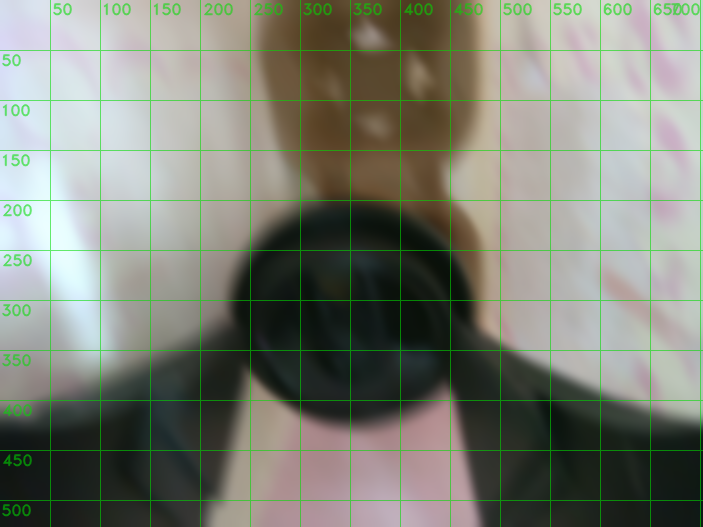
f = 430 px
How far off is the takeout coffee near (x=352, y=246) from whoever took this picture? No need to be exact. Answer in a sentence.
Its depth is about 13 cm.
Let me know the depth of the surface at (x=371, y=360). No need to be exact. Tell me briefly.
Maybe 15 cm.
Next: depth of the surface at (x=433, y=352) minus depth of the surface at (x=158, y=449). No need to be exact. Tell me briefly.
6 cm farther.
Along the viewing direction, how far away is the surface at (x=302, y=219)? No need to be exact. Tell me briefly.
14 cm or so.
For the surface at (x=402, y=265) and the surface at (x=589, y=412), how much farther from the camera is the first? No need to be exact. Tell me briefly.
Estimated 6 cm.
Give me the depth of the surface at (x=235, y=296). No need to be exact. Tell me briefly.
Close to 15 cm.
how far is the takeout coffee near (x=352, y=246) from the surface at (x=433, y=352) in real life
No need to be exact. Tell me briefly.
4 cm or so.
